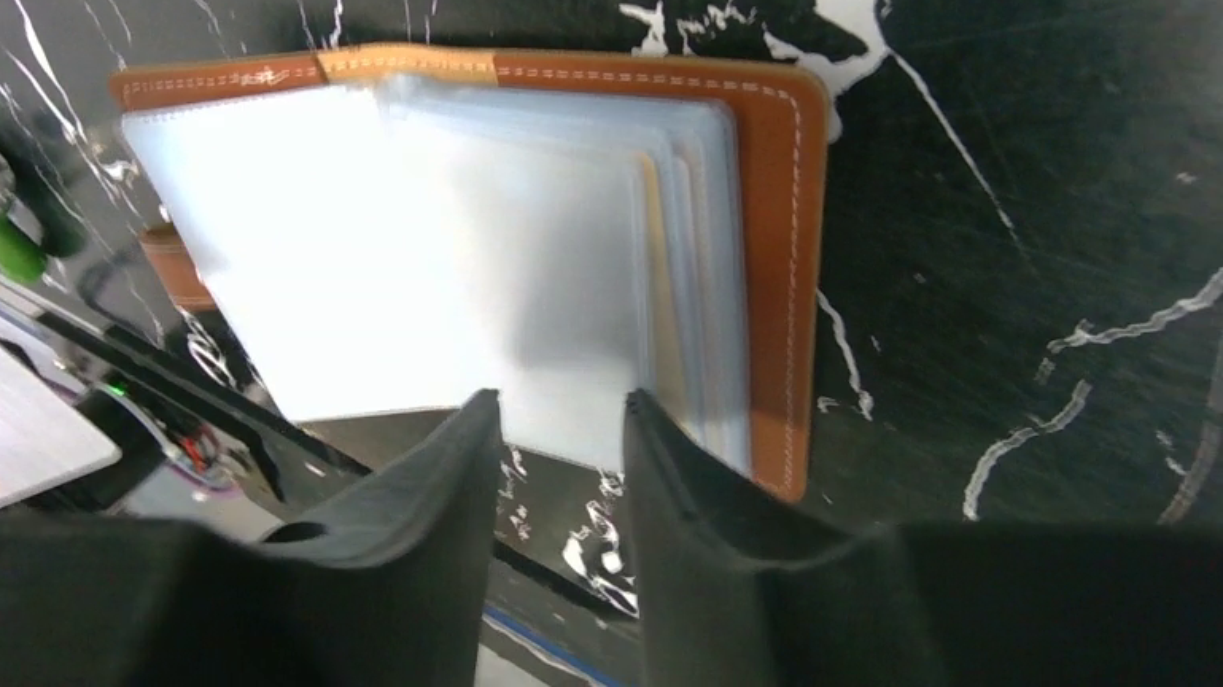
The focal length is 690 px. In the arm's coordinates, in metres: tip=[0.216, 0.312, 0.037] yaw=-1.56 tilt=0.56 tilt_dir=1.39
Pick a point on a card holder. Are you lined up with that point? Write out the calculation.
Card holder: at (772, 94)
Spot straight below the gripper: (575, 380)
Gap right in the image ≈ 0.027 m
Gap up in the image ≈ 0.072 m
Image right, in the arm's axes = (cos(yaw), sin(yaw)) = (cos(-1.56), sin(-1.56)) = (0.011, -1.000)
Image up, in the arm's axes = (-sin(yaw), cos(yaw)) = (1.000, 0.011)
Move = gap right × image right + gap up × image up = 0.027 × (0.011, -1.000) + 0.072 × (1.000, 0.011) = (0.072, -0.026) m
Goal = tip + move = (0.216, 0.312) + (0.072, -0.026) = (0.288, 0.286) m
Distance to move = √(0.072² + (-0.026)²) = 0.077 m
Lined up (within 0.02 m)? 0.077 ≥ 0.02, so no
